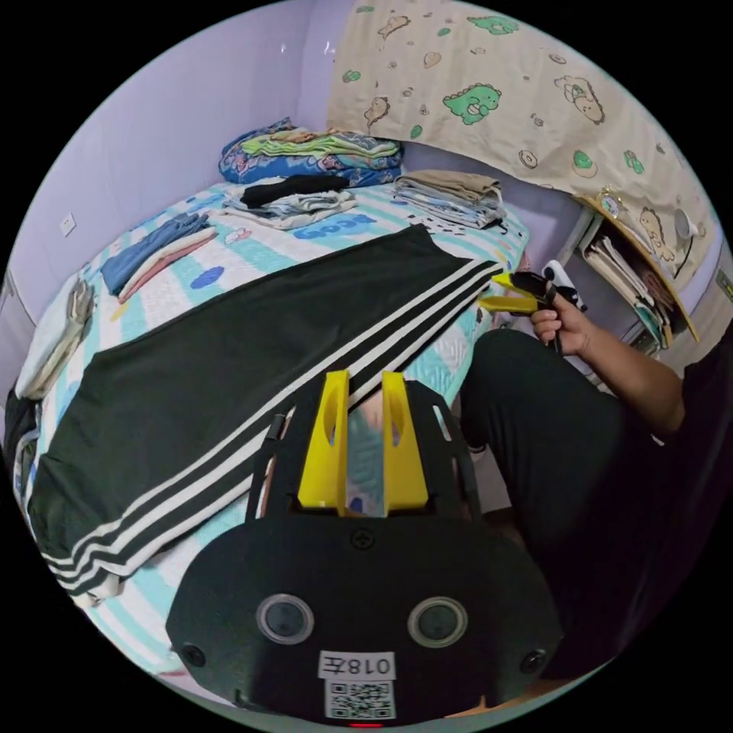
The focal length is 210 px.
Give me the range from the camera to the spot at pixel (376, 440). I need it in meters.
0.250 meters

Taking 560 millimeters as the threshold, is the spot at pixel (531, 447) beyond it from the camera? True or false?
false

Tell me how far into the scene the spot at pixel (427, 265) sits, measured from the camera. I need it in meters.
0.435 meters

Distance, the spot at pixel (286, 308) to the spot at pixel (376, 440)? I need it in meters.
0.243 meters

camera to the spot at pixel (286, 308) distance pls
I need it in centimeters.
32.1 centimeters

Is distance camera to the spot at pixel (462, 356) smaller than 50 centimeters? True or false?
true

